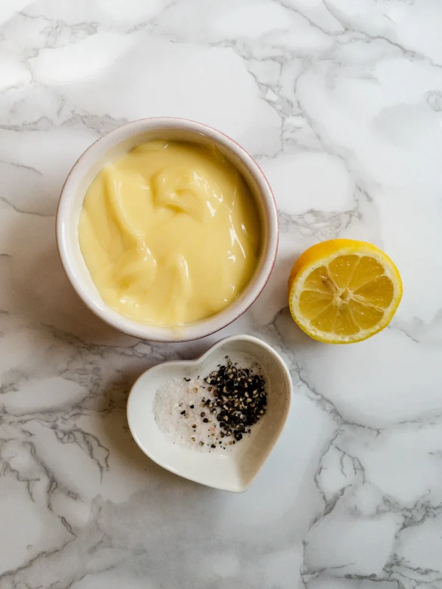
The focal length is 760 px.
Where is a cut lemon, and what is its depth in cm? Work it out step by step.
Pixel: (343, 291)
Opposite edges: (289, 300), (400, 281)
Size in the image = sqrt((400 - 289)**2 + (300 - 281)**2) = 113 px
True size ~ 5.8 cm
Depth = focal length * true size / size in the image = 760 * 5.8 / 113 = 39.0 cm
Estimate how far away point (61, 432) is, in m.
0.41
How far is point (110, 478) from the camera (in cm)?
41.6
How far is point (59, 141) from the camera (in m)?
0.40
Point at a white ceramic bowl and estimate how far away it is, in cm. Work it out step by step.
Pixel: (122, 147)
Opposite edges: (72, 168), (265, 283)
Size in the image = sqrt((265 - 72)**2 + (283 - 168)**2) = 225 px
True size ~ 10.6 cm
Depth = focal length * true size / size in the image = 760 * 10.6 / 225 = 35.8 cm
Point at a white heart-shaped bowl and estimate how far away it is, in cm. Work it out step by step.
Pixel: (214, 461)
Opposite edges: (141, 449), (291, 379)
Size in the image = sqrt((291 - 141)**2 + (449 - 379)**2) = 166 px
True size ~ 8.8 cm
Depth = focal length * true size / size in the image = 760 * 8.8 / 166 = 40.3 cm
